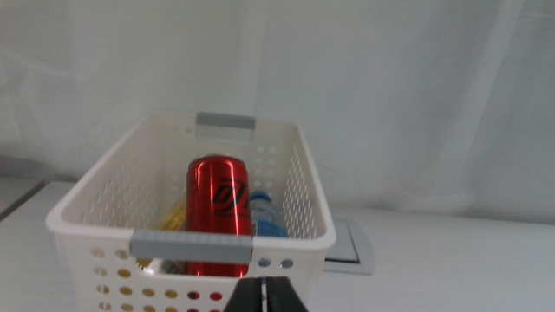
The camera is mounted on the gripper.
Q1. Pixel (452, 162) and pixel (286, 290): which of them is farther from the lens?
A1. Pixel (452, 162)

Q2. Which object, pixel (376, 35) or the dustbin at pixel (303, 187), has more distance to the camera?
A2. Pixel (376, 35)

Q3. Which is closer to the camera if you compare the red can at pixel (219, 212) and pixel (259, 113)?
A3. The red can at pixel (219, 212)

